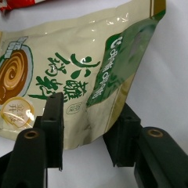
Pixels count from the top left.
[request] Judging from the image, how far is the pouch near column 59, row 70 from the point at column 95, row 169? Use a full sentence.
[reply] The straight-line distance between the pouch near column 59, row 70 and the point at column 95, row 169 is 8.6 cm.
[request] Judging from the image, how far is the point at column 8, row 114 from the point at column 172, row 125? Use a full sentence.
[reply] The straight-line distance between the point at column 8, row 114 and the point at column 172, row 125 is 12.5 cm.
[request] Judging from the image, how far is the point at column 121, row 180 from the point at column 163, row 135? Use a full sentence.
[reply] The straight-line distance between the point at column 121, row 180 and the point at column 163, row 135 is 6.6 cm.
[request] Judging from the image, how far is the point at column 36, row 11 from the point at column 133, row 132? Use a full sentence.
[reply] The straight-line distance between the point at column 36, row 11 and the point at column 133, row 132 is 17.9 cm.
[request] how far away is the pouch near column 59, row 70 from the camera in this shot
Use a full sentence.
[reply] The estimated depth of the pouch near column 59, row 70 from the camera is 15.0 cm.
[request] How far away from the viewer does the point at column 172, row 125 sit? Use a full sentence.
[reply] The scene depth at the point at column 172, row 125 is 12.4 cm.
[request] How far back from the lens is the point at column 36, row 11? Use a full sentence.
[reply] The camera is separated from the point at column 36, row 11 by 18.9 cm.
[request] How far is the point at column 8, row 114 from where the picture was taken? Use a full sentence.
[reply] From where the picture was taken, the point at column 8, row 114 is about 13.6 cm away.
